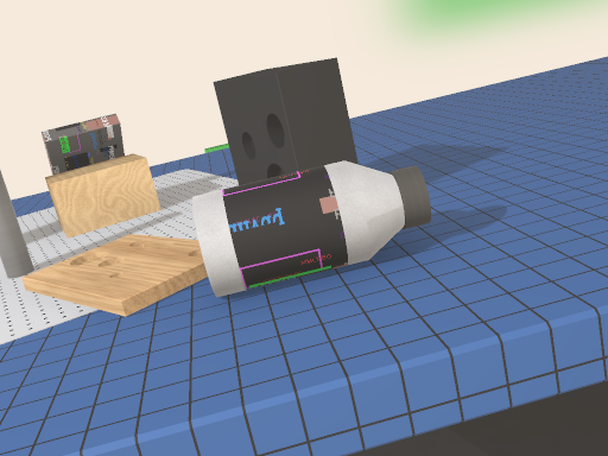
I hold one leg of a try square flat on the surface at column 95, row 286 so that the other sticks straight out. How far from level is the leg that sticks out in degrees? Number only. 90
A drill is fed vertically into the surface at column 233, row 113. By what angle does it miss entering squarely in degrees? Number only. 90
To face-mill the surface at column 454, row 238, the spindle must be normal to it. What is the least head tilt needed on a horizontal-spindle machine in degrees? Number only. 90
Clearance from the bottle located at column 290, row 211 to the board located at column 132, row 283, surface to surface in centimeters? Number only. 1.2
